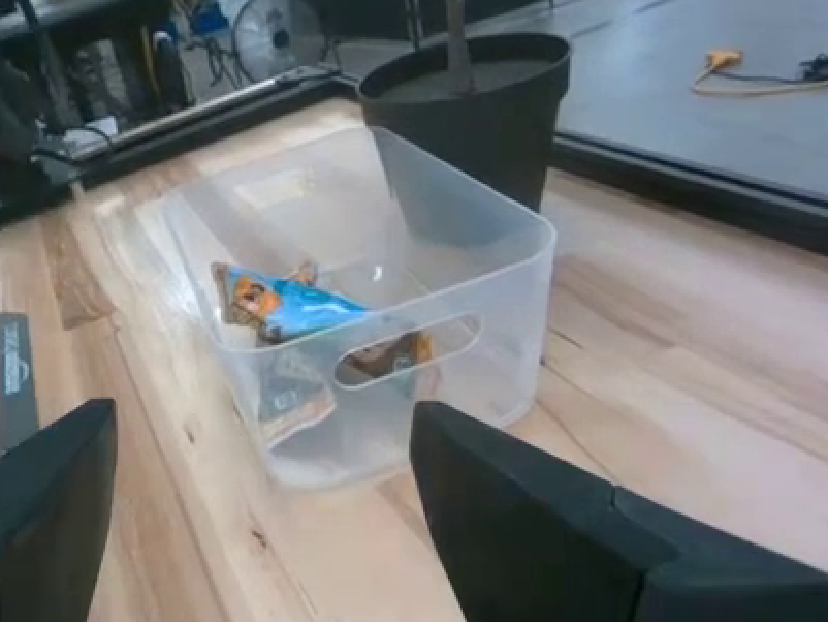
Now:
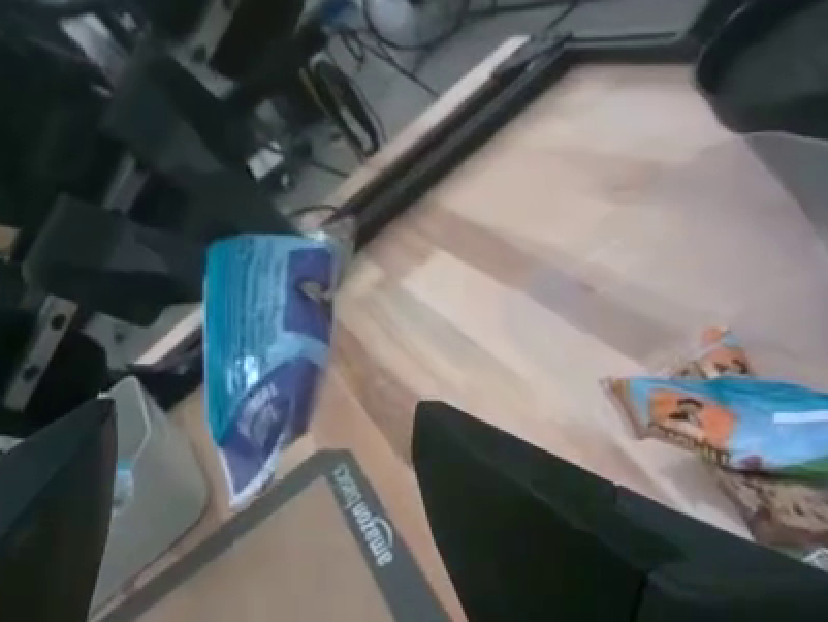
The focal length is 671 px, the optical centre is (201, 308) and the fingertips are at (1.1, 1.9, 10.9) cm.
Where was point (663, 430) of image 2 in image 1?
[238, 308]
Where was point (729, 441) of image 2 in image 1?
[269, 315]
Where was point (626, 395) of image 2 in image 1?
[225, 278]
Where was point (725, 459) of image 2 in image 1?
[264, 329]
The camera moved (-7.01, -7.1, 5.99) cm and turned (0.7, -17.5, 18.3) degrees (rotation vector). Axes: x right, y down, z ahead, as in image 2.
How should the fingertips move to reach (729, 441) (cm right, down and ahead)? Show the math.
In image 1: (269, 315)
Lens distortion: small
Corrected for the turn = (269, 315) rotated by (-0.7, 17.5, -18.3) degrees = (486, 266)
Disparity in x = 486 − 729 = -243 px
Pixels from centre = 486 − 201 = 285 px
Depth = (focal length × move right − pixels from centre × move ahead) / disparity = (671 × (-7.01) − 285 × 5.99) / (-243) = (-4703.71 − 1707.15) / (-243) = -6410.86 / (-243) = 26.4 cm
Right of the camera ≈ 21.1 cm
Down from the camera ≈ 5.3 cm
Offset = (right, down, depth) − fingertips = (21.1, 5.3, 26.4) − (1.1, 1.9, 10.9) = (20.0, 3.4, 15.5) cm
Is that point where the fingertips would close? no
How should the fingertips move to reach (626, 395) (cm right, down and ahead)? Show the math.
In image 1: (225, 278)
Lens distortion: small
Corrected for the turn = (225, 278) rotated by (-0.7, 17.5, -18.3) degrees = (425, 244)
Disparity in x = 425 − 626 = -201 px
Pixels from centre = 425 − 201 = 224 px
Depth = (focal length × move right − pixels from centre × move ahead) / disparity = (671 × (-7.01) − 224 × 5.99) / (-201) = (-4703.71 − 1341.76) / (-201) = -6045.47 / (-201) = 30.1 cm
Right of the camera ≈ 19.3 cm
Down from the camera ≈ 3.9 cm
Offset = (right, down, depth) − fingertips = (19.3, 3.9, 30.1) − (1.1, 1.9, 10.9) = (18.2, 2.0, 19.2) cm
Is that point where the fingertips would close? no
